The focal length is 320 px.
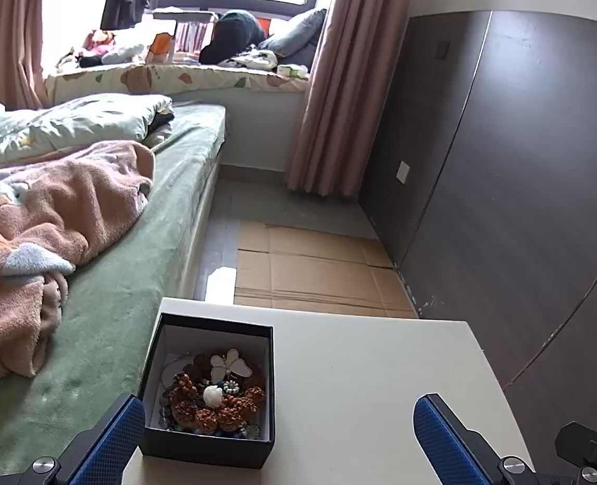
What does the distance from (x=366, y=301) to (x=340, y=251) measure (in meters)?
0.326

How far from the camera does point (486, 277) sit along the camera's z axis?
83.5 centimetres

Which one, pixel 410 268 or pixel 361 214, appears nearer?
pixel 410 268

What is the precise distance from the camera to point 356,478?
0.225 metres

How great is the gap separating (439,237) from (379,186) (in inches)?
24.65

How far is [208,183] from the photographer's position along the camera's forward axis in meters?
1.128

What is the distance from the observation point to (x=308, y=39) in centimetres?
163.5

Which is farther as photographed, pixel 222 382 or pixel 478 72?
pixel 478 72

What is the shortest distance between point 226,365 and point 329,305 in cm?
85.2

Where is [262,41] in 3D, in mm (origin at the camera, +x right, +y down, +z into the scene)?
(-209, -1388, 1877)

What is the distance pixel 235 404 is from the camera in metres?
0.227

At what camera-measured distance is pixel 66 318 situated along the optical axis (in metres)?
0.294

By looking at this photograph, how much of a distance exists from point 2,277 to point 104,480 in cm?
32.0

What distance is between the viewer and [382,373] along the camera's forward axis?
33.6cm

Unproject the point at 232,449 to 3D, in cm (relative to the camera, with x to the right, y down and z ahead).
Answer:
(-4.7, 14.7, 19.3)

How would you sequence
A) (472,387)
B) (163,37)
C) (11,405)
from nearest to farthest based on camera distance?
(11,405) < (472,387) < (163,37)

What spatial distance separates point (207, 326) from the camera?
279 millimetres

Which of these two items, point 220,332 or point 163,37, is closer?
point 220,332

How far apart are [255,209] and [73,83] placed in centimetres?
132.6

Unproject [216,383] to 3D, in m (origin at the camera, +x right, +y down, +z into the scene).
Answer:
(-0.072, 0.121, 0.255)

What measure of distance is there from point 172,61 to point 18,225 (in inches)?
61.44

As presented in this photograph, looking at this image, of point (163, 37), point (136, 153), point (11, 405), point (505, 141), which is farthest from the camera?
point (163, 37)

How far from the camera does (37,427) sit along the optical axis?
0.590 feet
